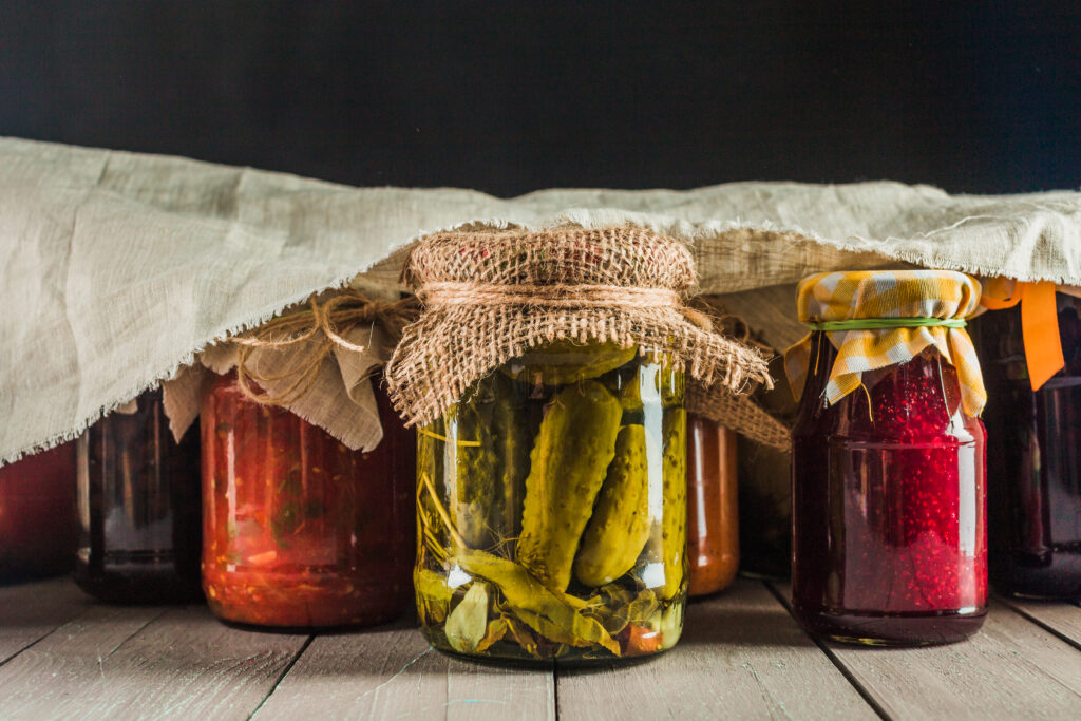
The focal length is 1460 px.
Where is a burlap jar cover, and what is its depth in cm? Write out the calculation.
Location: (549, 307)
Edges: (403, 333), (760, 353)
Apparent size = √((760 - 403)² + (353 - 333)²) = 358 px
True size ≈ 13.9 cm
Depth = focal length × true size / apparent size = 1460 × 13.9 / 358 = 56.7 cm
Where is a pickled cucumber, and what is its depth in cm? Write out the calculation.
Location: (567, 478)
Edges: (541, 580), (592, 380)
Apparent size = √((592 - 541)² + (580 - 380)²) = 206 px
True size ≈ 7.9 cm
Depth = focal length × true size / apparent size = 1460 × 7.9 / 206 = 56.0 cm
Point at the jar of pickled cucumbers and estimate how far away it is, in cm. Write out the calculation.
Location: (554, 437)
Edges: (548, 664), (561, 226)
Apparent size = √((561 - 548)² + (664 - 226)²) = 438 px
True size ≈ 17.0 cm
Depth = focal length × true size / apparent size = 1460 × 17.0 / 438 = 56.7 cm
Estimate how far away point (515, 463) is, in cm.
56.7
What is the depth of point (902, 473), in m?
0.584
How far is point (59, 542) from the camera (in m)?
0.743
